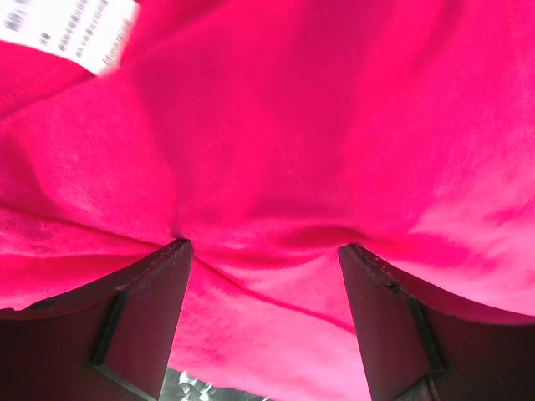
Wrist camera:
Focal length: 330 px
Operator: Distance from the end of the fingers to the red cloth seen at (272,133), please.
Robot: Distance from the fingertips to the red cloth: 0.055 meters.
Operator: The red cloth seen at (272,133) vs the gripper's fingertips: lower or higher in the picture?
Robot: In the picture, the red cloth seen at (272,133) appears higher than the gripper's fingertips.
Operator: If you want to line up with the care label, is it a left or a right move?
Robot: The care label is positioned to the gripper's left.
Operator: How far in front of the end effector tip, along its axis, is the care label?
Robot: Along the gripper's pointing direction, the care label lies ahead of the fingertips by 0.017 meters.
